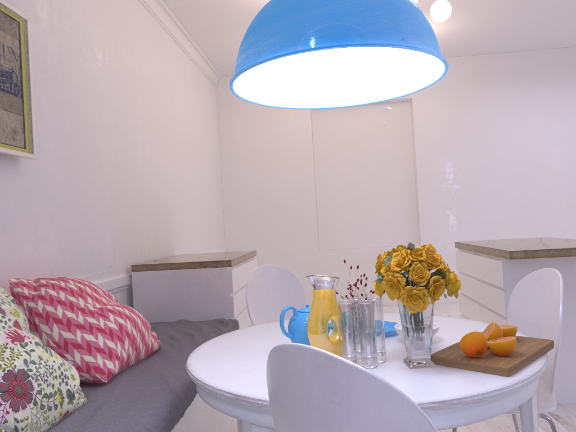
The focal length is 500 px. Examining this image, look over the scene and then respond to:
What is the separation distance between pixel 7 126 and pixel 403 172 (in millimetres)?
4869

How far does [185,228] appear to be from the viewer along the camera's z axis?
459 cm

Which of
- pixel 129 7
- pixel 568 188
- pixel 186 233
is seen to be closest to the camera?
pixel 129 7

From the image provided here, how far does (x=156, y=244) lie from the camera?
3.81 meters

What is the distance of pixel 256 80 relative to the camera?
146 cm

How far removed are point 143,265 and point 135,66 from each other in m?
1.46

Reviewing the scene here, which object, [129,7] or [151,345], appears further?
[129,7]

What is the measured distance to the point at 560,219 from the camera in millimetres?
5848

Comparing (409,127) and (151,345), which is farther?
(409,127)

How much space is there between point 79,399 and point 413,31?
1.49 m

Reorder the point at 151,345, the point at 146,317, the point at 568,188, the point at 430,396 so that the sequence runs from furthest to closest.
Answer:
the point at 568,188 → the point at 146,317 → the point at 151,345 → the point at 430,396

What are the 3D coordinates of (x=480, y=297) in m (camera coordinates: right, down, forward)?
(1.22, 0.51, 3.16)

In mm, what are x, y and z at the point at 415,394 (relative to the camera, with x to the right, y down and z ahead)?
(302, 422, 1182)

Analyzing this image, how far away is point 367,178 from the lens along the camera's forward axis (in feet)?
20.3

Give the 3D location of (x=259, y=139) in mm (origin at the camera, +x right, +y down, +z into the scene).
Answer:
(-359, -950, 6175)

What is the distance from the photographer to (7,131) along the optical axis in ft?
6.60

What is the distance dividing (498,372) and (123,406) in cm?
116

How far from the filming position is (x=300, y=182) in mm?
6125

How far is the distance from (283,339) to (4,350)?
2.91 feet

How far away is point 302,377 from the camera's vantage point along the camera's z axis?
2.79 feet

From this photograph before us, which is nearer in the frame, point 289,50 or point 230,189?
point 289,50

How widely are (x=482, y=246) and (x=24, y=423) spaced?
2619mm

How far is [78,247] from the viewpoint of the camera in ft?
8.67
